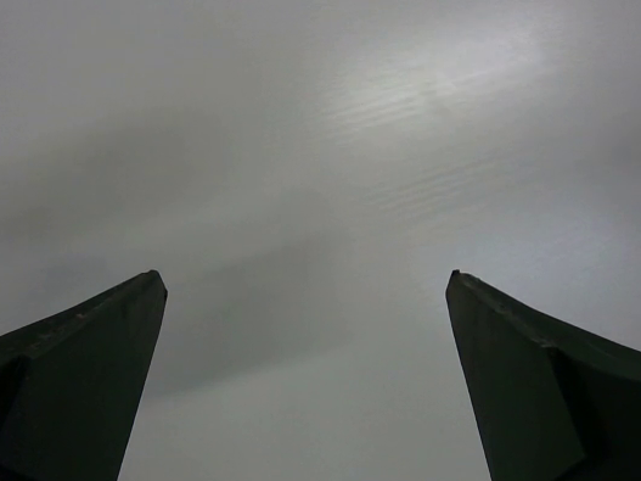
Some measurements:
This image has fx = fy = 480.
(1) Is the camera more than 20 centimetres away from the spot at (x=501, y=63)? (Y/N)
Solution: Y
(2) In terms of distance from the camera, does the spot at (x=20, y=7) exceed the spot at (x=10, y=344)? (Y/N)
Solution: Y
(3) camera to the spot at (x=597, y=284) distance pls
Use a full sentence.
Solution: The picture puts the spot at (x=597, y=284) at a depth of 28.0 centimetres.
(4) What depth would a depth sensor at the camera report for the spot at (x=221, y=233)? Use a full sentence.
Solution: From the lens, the spot at (x=221, y=233) is about 25.5 centimetres away.
